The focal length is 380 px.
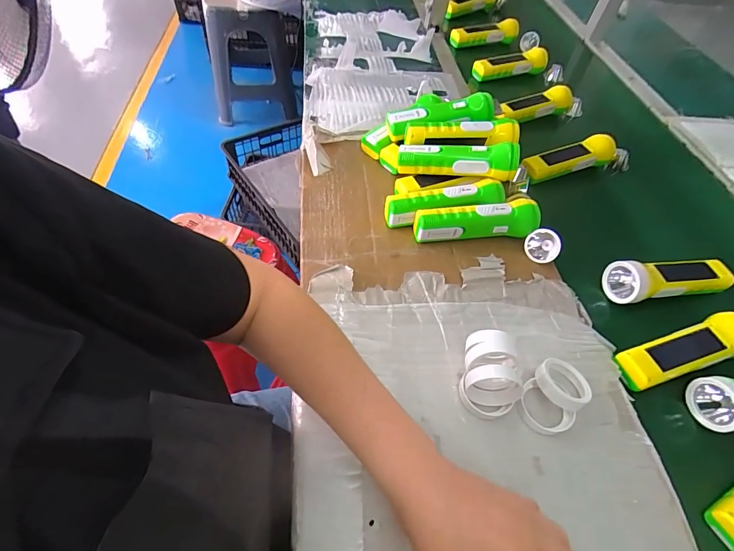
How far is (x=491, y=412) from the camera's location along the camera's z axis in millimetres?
370

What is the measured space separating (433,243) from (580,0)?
2.462ft

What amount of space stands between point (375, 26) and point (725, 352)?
2.592ft

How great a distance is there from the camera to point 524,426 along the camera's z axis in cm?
36.5

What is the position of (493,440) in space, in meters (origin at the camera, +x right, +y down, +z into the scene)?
(0.120, 0.156, 0.360)

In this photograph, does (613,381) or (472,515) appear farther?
(613,381)

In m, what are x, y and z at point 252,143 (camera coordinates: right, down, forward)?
(-0.390, -0.452, 1.295)

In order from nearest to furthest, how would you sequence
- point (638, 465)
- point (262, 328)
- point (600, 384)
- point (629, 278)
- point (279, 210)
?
point (262, 328) < point (638, 465) < point (600, 384) < point (629, 278) < point (279, 210)

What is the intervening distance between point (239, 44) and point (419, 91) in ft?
4.00

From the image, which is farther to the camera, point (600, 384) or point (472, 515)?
point (600, 384)

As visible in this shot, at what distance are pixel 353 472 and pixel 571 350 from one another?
0.854 ft

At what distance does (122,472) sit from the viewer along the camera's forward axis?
0.501ft

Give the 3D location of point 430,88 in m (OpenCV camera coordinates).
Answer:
(0.113, -0.331, 0.673)

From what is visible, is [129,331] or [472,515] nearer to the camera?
[129,331]

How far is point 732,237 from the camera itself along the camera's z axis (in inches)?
20.85

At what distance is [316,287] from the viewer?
1.453ft

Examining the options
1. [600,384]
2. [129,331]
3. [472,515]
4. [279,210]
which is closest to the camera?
[129,331]

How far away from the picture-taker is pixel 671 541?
311 mm

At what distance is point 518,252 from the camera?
49.4 centimetres

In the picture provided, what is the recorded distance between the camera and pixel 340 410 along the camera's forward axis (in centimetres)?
29.1

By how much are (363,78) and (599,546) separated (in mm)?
735

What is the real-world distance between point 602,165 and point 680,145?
15.5 centimetres

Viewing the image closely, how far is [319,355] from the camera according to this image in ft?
0.99
